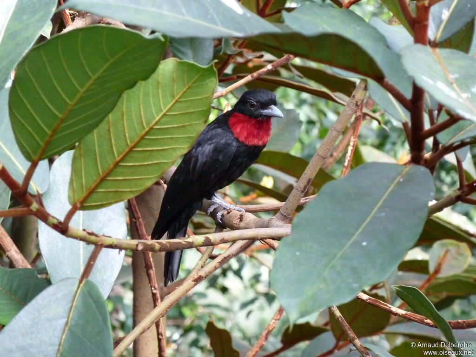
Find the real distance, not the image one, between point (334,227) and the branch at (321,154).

24.4 centimeters

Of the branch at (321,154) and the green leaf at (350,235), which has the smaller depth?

The green leaf

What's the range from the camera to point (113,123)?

79.6 centimeters

